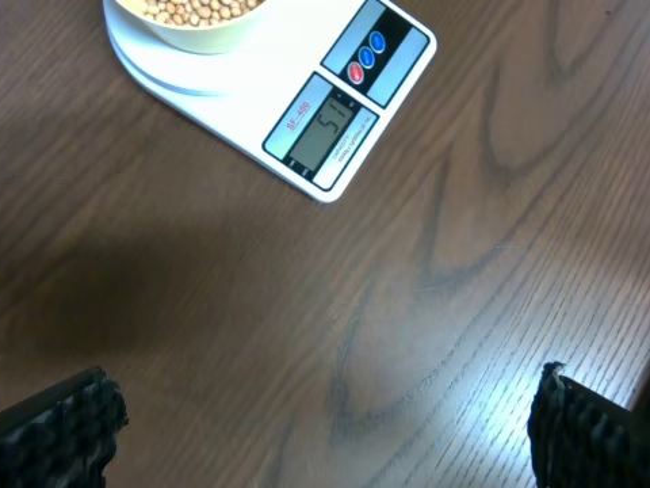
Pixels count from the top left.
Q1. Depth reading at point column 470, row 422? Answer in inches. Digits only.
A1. 11.4

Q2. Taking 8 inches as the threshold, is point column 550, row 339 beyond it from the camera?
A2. Yes.

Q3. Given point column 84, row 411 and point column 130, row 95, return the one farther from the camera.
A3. point column 130, row 95

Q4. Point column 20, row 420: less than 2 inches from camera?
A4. No.

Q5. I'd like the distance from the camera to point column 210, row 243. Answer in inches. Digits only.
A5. 12.0

